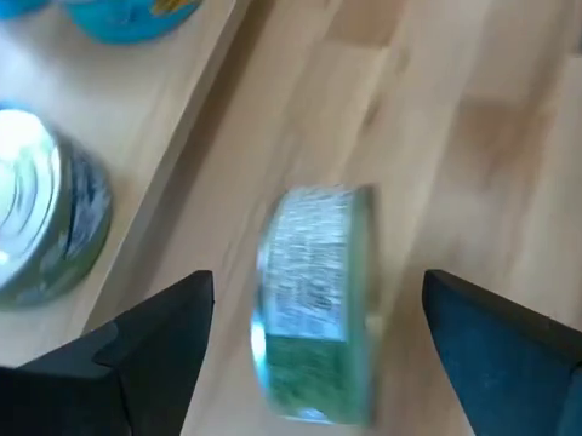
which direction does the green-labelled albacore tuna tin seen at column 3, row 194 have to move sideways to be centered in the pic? Right
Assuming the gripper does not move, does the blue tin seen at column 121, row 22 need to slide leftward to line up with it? No
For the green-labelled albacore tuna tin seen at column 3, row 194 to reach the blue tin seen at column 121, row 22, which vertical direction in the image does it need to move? Up
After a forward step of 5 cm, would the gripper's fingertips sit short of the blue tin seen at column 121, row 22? Yes
